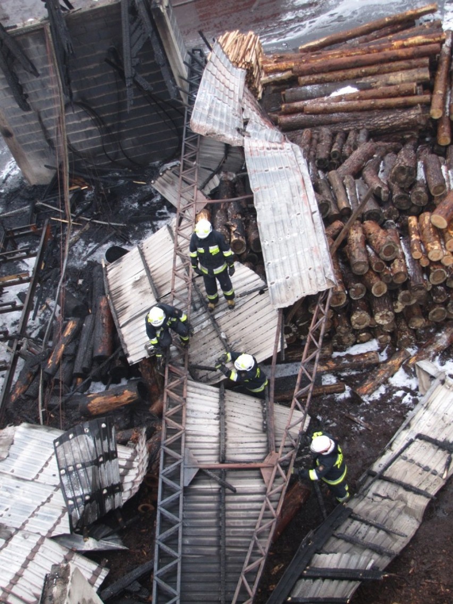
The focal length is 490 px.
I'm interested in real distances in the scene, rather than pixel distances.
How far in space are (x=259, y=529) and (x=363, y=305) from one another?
549 cm

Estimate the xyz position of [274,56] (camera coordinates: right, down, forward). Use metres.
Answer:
(1.77, -9.14, 18.23)

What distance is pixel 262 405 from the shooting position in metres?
9.51

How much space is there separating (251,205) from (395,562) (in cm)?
862

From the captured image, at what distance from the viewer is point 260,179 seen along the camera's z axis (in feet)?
37.5

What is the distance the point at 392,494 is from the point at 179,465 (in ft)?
12.8

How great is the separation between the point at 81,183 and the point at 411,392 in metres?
13.5

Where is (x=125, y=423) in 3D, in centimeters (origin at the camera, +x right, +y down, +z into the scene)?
(-228, 275, 1110)

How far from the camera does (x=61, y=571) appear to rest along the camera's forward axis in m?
6.46

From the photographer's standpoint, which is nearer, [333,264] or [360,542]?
[360,542]

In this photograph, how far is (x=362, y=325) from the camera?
11031 millimetres

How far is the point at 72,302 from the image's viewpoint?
13.4 meters

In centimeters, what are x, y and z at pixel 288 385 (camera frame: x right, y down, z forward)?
(142, 193, 1127)

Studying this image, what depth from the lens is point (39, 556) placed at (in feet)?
27.3

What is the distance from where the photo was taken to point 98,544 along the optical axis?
8.80 metres

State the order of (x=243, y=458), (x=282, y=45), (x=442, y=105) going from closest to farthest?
(x=243, y=458) < (x=442, y=105) < (x=282, y=45)

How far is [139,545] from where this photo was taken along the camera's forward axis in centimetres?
915

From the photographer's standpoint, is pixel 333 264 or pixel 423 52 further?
pixel 423 52

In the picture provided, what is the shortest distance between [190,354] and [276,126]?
9.02 metres

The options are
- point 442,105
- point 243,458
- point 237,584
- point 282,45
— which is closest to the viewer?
point 237,584

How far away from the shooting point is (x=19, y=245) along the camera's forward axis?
16875 millimetres

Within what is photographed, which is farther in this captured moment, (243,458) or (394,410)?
(394,410)

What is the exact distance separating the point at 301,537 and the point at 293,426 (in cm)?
210
